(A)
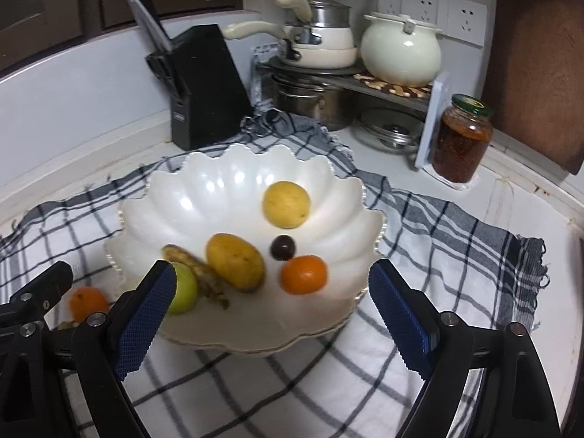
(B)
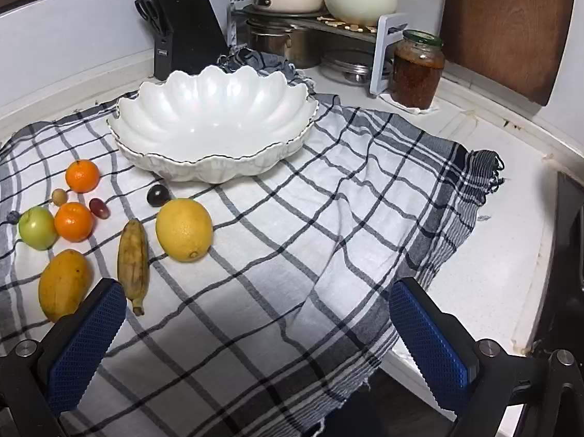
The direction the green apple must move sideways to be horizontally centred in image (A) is right.
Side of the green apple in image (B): left.
